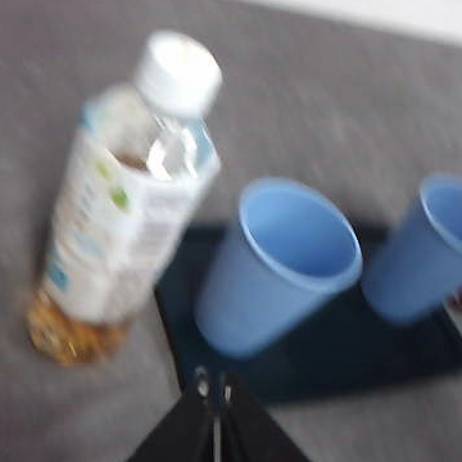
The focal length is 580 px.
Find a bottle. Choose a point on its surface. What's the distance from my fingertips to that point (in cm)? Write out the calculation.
Where the fingertips would meet: pixel (222, 390), depth ≈ 12.3 cm
Bottle: pixel (144, 161), depth ≈ 25.2 cm
Forward = object depth - fingertip depth = 25.2 - 12.3 = 12.9 cm
Right of the fingertips ≈ -3.3 cm
Down from the fingertips ≈ -6.9 cm
Total distance = √(forward² + right² + down²) = √(12.9² + (-3.3)² + (-6.9)²) = 15.0 cm
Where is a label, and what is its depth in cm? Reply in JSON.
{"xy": [121, 218], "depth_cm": 26.3}
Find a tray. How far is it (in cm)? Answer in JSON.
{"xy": [343, 352], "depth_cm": 45.7}
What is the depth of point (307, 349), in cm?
44.4
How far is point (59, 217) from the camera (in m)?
0.293
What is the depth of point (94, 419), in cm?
35.0
